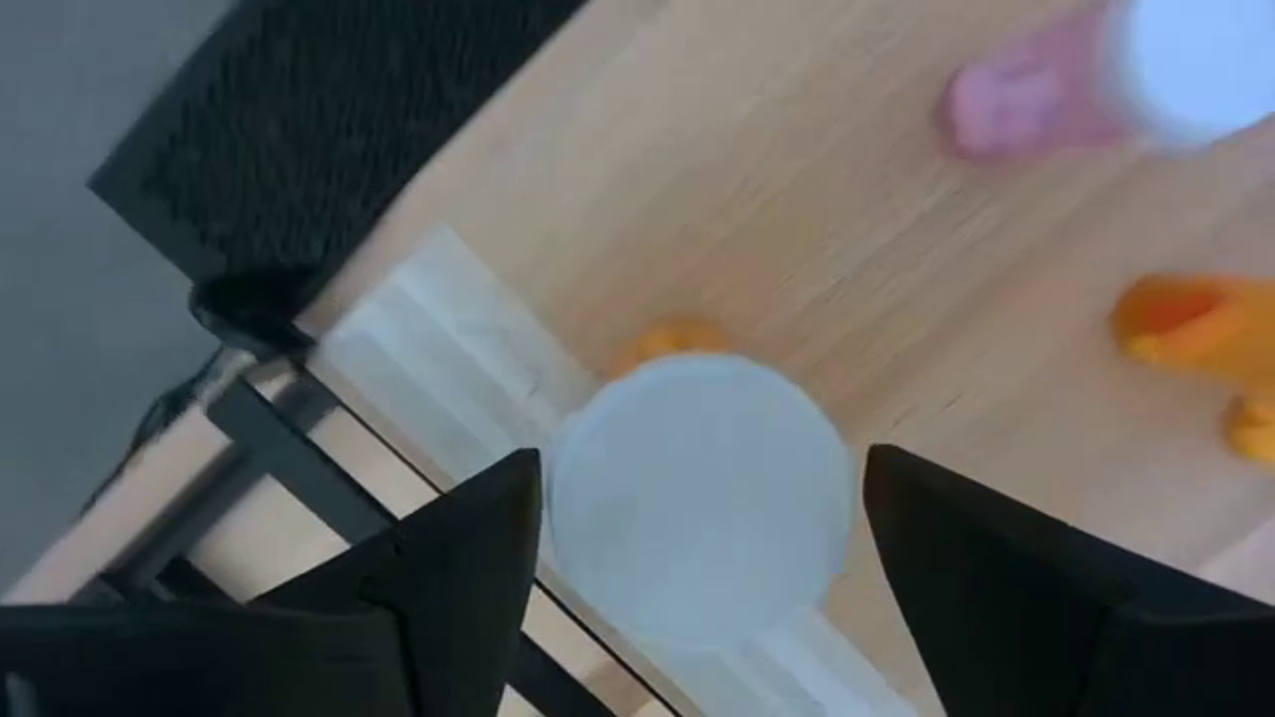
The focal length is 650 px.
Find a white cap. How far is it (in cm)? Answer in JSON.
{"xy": [702, 478], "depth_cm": 8.4}
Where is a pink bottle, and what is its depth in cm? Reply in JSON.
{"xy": [1144, 68], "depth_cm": 8.3}
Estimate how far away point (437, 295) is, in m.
0.148
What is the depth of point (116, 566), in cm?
30.6
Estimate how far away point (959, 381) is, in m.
0.151
